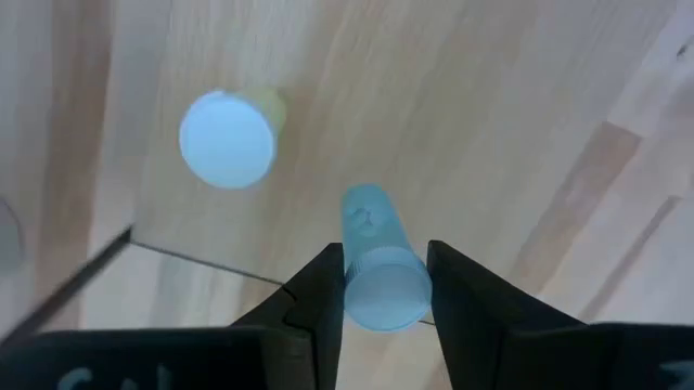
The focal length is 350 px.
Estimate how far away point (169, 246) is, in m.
0.176
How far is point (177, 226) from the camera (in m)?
0.173
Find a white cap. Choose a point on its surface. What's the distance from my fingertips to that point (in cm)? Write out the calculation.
Where the fingertips would meet: pixel (383, 259), depth ~ 11.0 cm
White cap: pixel (228, 141), depth ~ 9.7 cm
Forward = object depth - fingertip depth = 9.7 - 11.0 = -1.3 cm
Right of the fingertips ~ -4.4 cm
Down from the fingertips ~ -3.5 cm
Straight-line distance = sqrt(forward**2 + right**2 + down**2) = sqrt((-1.3)**2 + (-4.4)**2 + (-3.5)**2) = 5.8 cm
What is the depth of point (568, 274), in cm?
25.7
